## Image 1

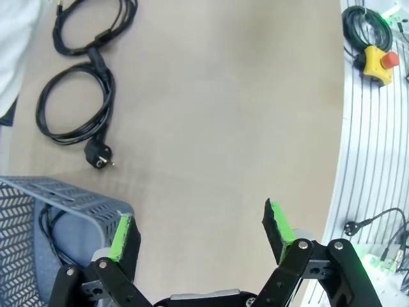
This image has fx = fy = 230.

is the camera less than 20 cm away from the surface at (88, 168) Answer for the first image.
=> no
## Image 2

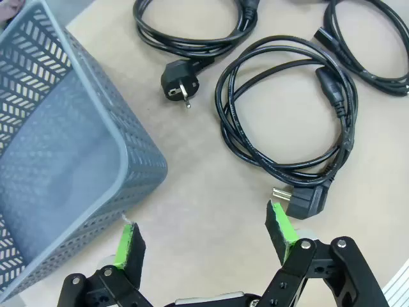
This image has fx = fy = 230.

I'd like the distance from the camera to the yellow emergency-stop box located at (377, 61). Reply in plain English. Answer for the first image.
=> Roughly 40.7 cm from the viewpoint.
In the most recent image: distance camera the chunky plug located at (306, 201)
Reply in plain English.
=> The depth is 20.0 cm.
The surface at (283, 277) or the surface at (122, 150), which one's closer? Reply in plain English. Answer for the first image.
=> The surface at (283, 277) is closer.
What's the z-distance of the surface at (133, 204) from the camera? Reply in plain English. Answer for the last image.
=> That's 23.0 cm.
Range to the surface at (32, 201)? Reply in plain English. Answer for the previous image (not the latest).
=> I'd say 33.2 cm.
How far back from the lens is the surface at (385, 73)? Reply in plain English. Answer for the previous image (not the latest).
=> Roughly 40.5 cm from the viewpoint.
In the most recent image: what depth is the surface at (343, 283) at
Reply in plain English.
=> The surface at (343, 283) sits about 7.7 cm away.
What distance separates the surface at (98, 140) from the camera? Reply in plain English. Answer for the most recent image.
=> It's about 25.7 cm away.
